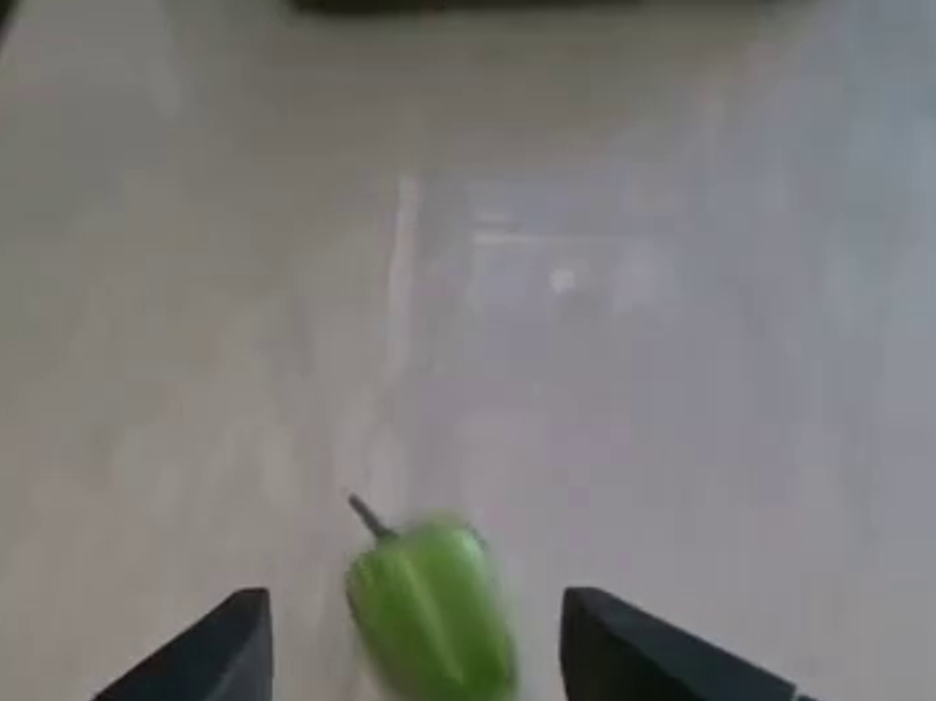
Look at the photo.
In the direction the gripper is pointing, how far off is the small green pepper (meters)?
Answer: 0.032
